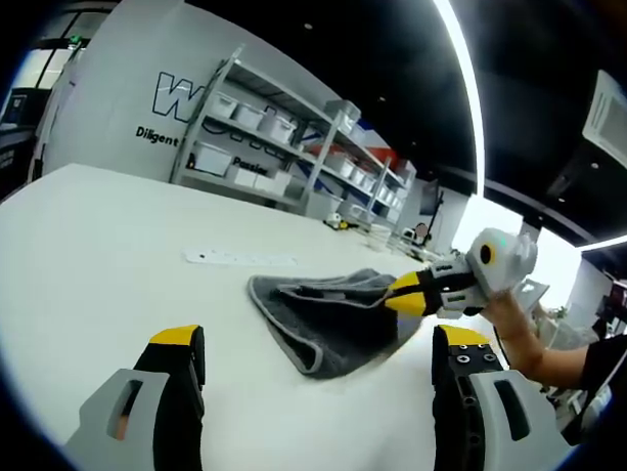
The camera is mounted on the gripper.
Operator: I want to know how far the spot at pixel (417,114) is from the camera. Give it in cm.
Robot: ~293.1 centimetres
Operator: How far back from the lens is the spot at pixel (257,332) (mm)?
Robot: ~220 millimetres
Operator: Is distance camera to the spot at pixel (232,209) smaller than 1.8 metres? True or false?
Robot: true
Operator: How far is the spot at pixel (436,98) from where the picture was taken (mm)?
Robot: ~2304 millimetres
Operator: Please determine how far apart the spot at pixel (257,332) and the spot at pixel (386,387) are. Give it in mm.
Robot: ~161 millimetres
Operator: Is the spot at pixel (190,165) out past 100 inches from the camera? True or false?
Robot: false
